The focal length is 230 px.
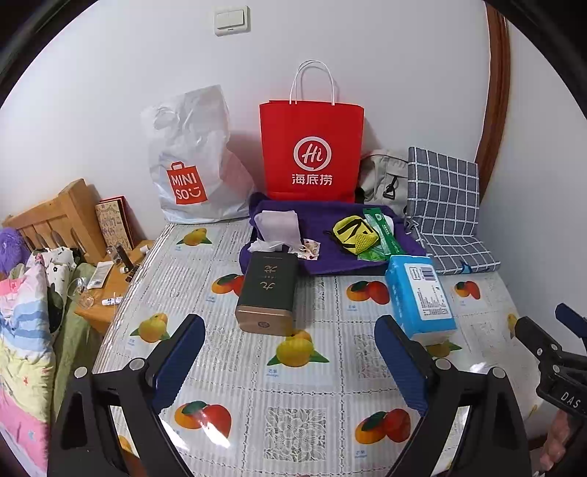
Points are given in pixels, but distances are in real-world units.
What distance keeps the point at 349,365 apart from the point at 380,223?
292mm

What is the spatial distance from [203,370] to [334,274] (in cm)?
28.7

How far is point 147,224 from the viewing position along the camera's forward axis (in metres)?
0.743

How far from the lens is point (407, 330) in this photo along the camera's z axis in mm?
287

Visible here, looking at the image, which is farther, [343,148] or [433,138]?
[433,138]

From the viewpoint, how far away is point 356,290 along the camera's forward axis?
39.4 centimetres

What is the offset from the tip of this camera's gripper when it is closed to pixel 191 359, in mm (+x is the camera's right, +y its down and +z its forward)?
(-46, 14, -41)

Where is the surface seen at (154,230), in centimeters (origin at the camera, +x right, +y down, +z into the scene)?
(-53.0, -9.6, 76.3)

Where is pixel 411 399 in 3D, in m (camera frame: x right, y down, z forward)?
(0.047, 0.056, 0.065)

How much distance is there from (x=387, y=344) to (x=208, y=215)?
500mm

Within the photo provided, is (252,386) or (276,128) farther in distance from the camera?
(276,128)

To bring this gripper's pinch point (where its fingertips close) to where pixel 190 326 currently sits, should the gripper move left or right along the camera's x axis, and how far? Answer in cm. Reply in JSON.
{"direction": "left", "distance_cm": 4.6}

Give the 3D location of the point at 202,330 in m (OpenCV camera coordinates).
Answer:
(-0.045, 0.039, 0.105)

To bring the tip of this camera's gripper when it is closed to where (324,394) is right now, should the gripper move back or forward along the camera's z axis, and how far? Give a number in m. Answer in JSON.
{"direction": "forward", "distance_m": 0.132}

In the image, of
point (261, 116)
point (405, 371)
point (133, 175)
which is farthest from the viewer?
point (133, 175)

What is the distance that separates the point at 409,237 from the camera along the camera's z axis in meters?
0.462

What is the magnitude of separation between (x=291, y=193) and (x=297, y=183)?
1.31 inches

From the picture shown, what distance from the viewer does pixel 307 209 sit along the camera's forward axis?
54.8 centimetres

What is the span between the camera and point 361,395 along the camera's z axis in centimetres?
25.8

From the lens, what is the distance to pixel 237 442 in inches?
8.23

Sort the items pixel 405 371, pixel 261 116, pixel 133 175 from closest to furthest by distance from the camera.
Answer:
pixel 405 371
pixel 261 116
pixel 133 175

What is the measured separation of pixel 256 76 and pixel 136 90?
14.51 inches

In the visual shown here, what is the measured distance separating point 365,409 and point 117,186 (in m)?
0.952

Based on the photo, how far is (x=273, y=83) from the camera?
448mm

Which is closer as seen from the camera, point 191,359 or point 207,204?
point 191,359

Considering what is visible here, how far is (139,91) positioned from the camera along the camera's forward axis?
415 millimetres

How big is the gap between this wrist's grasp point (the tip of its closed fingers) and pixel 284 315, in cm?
16.9
